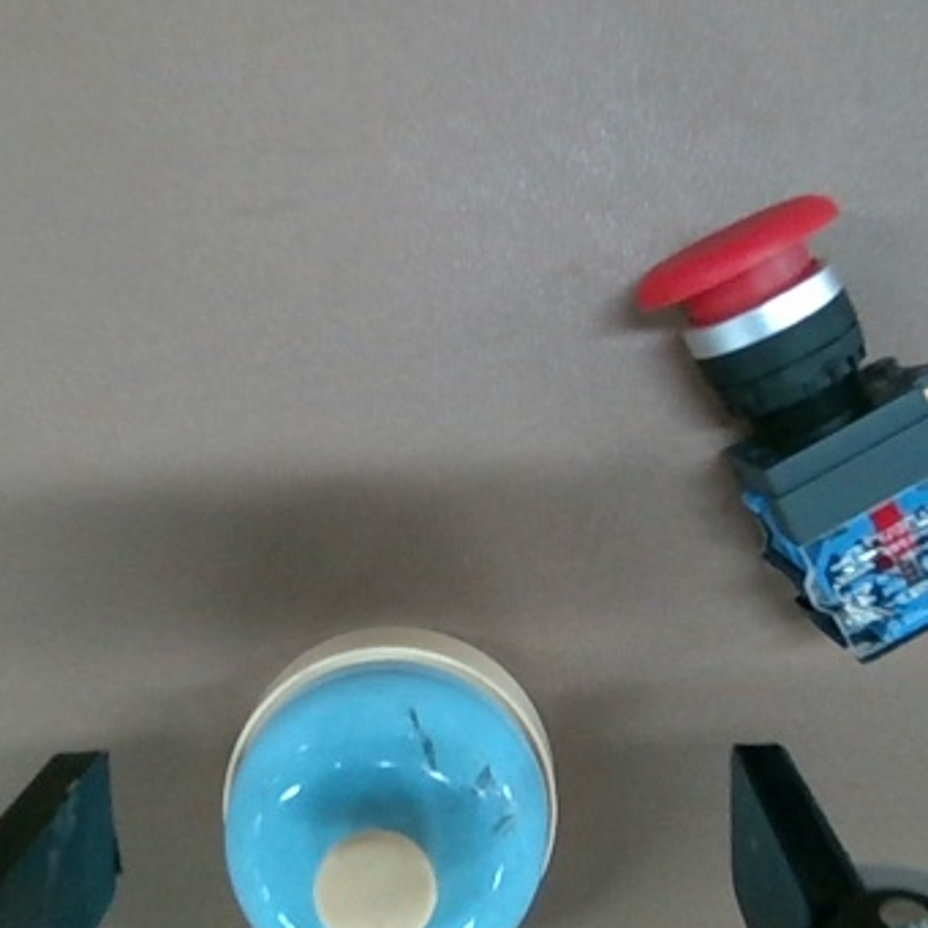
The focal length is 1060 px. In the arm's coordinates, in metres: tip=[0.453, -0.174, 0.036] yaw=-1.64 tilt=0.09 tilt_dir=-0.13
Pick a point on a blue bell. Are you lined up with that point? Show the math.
Blue bell: at (393, 823)
Spot straight below the gripper: (425, 734)
Offset right in the picture ≈ -0.005 m
Offset up in the picture ≈ -0.013 m
Picture right, in the arm's axes = (cos(yaw), sin(yaw)) = (cos(-1.64), sin(-1.64)) = (-0.069, -0.998)
Picture up, in the arm's axes = (-sin(yaw), cos(yaw)) = (0.998, -0.069)
Move = offset right × picture right + offset up × picture up = -0.005 × (-0.069, -0.998) + (-0.013) × (0.998, -0.069) = (-0.013, 0.006) m
Target = tip + move = (0.453, -0.174) + (-0.013, 0.006) = (0.440, -0.168) m
Length of the move = √((-0.013)² + 0.006²) = 0.014 m
Lined up (within 0.02 m)? 0.014 < 0.02, so yes
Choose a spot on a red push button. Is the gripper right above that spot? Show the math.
Red push button: at (823, 444)
Spot straight below the gripper: (425, 734)
Offset right in the picture ≈ 0.069 m
Offset up in the picture ≈ 0.048 m
Picture right, in the arm's axes = (cos(yaw), sin(yaw)) = (cos(-1.64), sin(-1.64)) = (-0.069, -0.998)
Picture up, in the arm's axes = (-sin(yaw), cos(yaw)) = (0.998, -0.069)
Move = offset right × picture right + offset up × picture up = 0.069 × (-0.069, -0.998) + 0.048 × (0.998, -0.069) = (0.043, -0.072) m
Target = tip + move = (0.453, -0.174) + (0.043, -0.072) = (0.496, -0.246) m
Length of the move = √(0.043² + (-0.072)²) = 0.084 m
Lined up (within 0.02 m)? 0.084 ≥ 0.02, so no
